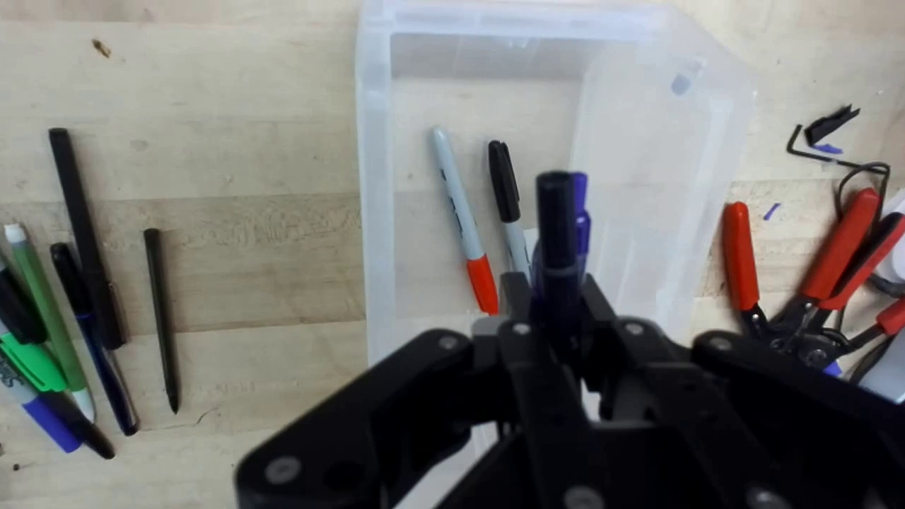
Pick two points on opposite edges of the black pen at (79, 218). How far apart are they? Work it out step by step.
Physical size ≈ 13.5 cm
Opposite edges: (56, 128), (114, 349)
Apparent size = √((114 − 56)² + (349 − 128)²) = 228 px
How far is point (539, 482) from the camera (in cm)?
7.2
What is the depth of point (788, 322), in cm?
39.9
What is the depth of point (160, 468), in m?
0.39
